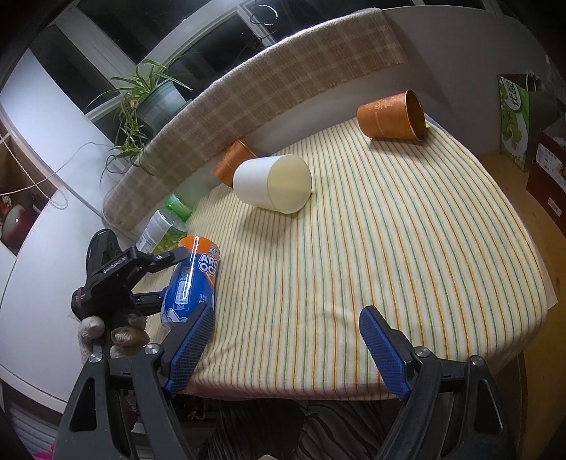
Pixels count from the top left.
**Would the striped cloth located at column 407, row 229 have to move leftward in the picture to reach its centre?
1. yes
2. no**
1. yes

**Which half of the photo, left or right, would you crop off to keep the part of the striped cloth located at column 407, row 229?
1. right
2. left**
2. left

